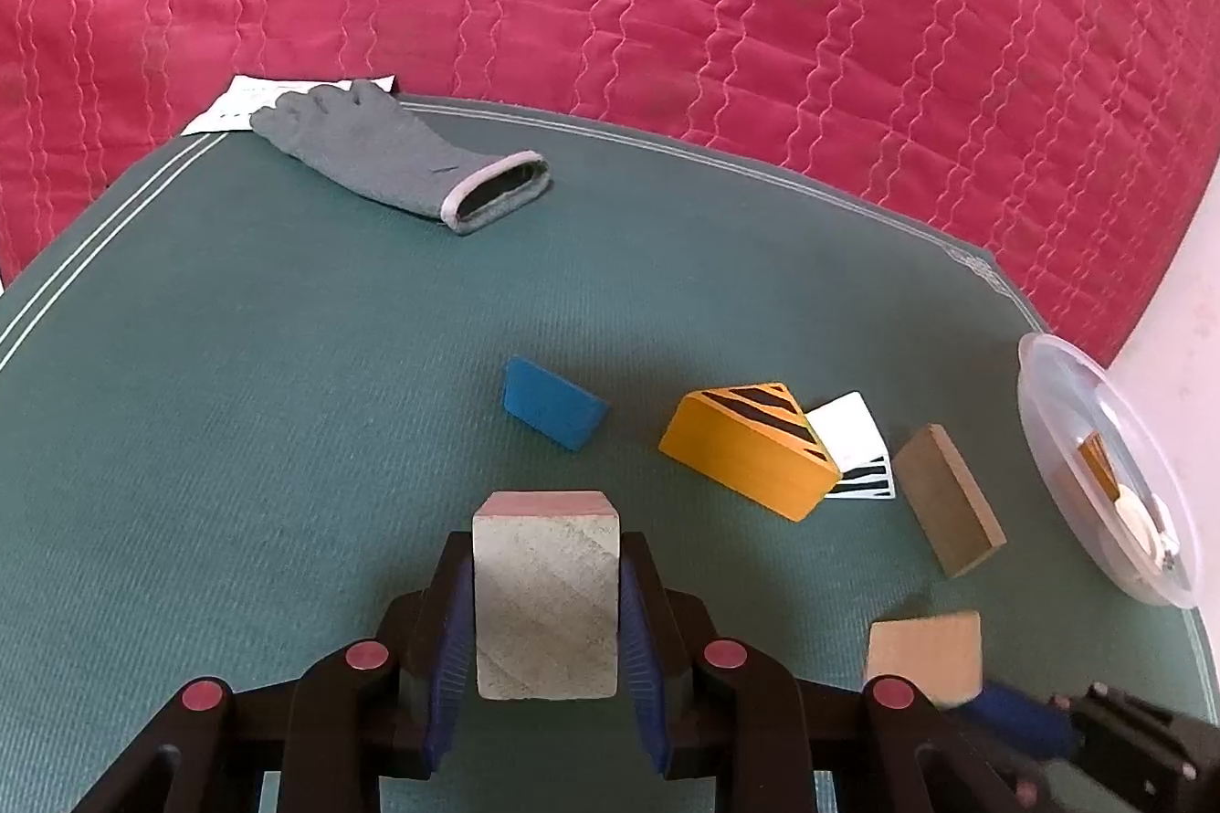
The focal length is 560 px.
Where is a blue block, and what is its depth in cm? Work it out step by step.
Pixel: (545, 399)
Opposite edges: (505, 378), (593, 429)
Size in pixels = √((593 - 505)² + (429 - 378)²) = 102 px
Real size ≈ 3.3 cm
Distance from the camera = focal length × real size / size in pixels = 560 × 3.3 / 102 = 18.1 cm
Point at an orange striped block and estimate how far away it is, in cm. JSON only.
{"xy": [748, 437], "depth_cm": 16.9}
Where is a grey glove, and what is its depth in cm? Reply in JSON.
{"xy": [357, 136], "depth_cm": 28.3}
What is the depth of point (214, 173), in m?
0.273
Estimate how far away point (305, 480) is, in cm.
15.6
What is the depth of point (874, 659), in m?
0.141
